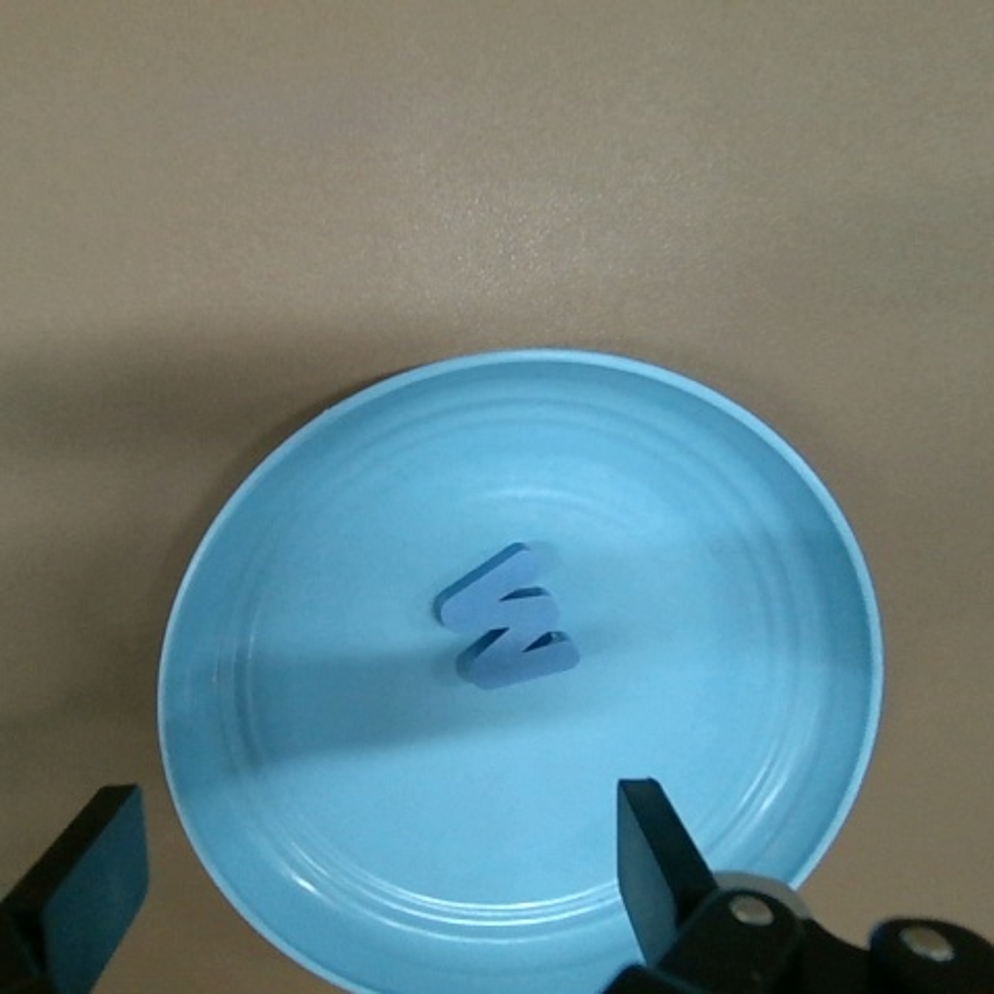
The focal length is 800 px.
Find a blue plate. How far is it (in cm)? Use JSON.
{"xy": [400, 816], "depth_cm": 24.3}
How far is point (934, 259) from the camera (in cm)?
22.0
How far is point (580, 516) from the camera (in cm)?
22.6
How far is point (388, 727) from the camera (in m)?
0.236
